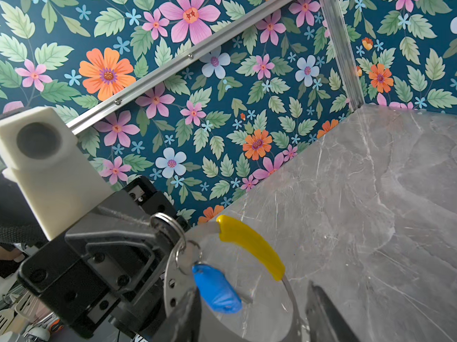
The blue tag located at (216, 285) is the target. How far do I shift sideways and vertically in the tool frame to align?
Shift 0.8 inches left and 1.5 inches down.
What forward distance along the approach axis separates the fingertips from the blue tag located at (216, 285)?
Approximately 1.4 inches.
